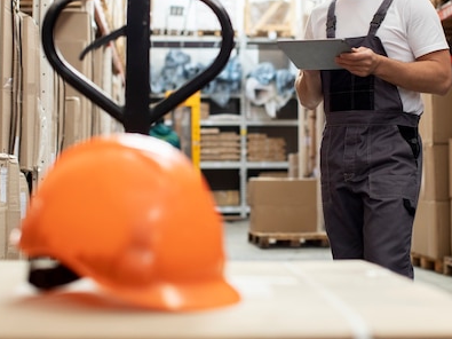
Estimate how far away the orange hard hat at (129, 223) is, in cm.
114.6
